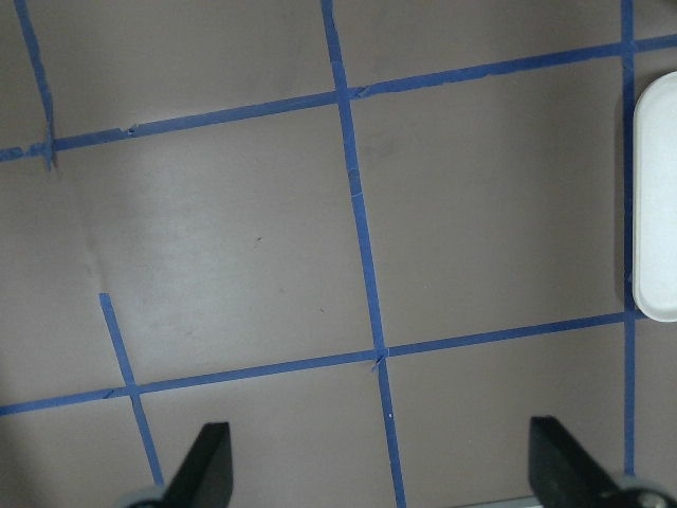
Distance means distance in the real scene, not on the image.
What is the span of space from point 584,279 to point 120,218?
16.79 inches

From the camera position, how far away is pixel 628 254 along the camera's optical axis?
0.450 m

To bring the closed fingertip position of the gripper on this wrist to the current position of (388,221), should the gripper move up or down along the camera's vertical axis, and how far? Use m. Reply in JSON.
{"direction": "up", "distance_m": 0.087}

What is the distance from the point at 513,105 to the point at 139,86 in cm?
31.4

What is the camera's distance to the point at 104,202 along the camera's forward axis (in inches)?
17.07

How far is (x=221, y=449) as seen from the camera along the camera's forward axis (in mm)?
134

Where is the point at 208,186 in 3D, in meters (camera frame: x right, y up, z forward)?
(-0.115, 0.059, 0.431)

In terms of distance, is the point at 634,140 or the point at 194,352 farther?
the point at 194,352

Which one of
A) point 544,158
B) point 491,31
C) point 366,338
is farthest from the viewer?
point 366,338

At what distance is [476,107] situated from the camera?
41.5 centimetres

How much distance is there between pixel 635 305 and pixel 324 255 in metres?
0.297

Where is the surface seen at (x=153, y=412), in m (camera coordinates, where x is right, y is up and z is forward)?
(-0.186, -0.158, 0.490)

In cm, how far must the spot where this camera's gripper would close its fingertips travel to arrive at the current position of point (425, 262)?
30.3

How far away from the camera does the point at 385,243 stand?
446 millimetres

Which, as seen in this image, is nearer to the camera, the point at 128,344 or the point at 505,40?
the point at 505,40

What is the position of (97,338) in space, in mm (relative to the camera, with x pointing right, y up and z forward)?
(-231, -80, 468)

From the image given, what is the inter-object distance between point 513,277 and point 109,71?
1.293 ft

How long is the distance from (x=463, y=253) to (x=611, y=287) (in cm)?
14.4

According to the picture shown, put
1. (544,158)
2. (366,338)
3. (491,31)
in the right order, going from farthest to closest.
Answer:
1. (366,338)
2. (544,158)
3. (491,31)

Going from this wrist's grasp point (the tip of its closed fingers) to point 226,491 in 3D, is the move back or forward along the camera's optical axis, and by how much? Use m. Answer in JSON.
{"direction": "back", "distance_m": 0.021}

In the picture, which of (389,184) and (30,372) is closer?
(389,184)

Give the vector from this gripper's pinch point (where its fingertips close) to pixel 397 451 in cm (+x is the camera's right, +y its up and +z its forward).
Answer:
(4.6, -14.4, 34.3)

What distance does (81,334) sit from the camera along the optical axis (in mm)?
467

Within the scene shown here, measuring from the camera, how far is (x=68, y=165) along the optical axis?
1.393 feet

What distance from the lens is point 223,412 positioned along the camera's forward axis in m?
0.490

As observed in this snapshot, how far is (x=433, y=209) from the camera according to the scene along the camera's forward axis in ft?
1.438

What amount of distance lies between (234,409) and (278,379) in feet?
0.183
